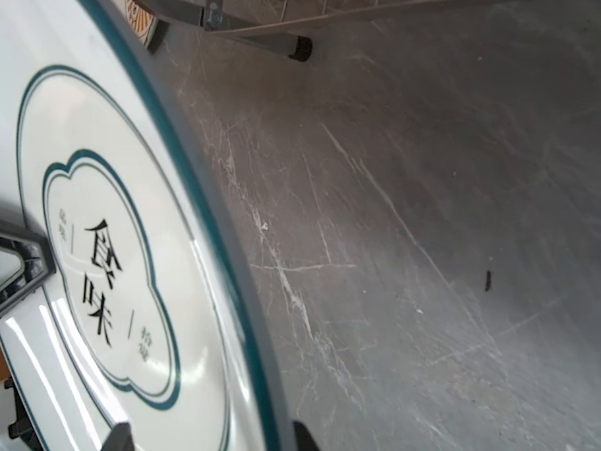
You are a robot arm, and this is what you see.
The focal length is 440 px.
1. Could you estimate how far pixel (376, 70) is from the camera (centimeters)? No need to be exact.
Roughly 27 centimeters.
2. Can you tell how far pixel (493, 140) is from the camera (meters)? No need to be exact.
Roughly 0.23 meters.
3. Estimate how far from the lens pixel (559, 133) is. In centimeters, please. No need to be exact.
Roughly 21 centimeters.
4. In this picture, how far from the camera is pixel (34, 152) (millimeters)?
Roughly 139 millimeters.
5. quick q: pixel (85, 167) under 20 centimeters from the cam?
Yes.
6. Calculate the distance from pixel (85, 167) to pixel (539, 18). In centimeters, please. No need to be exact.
Roughly 20 centimeters.
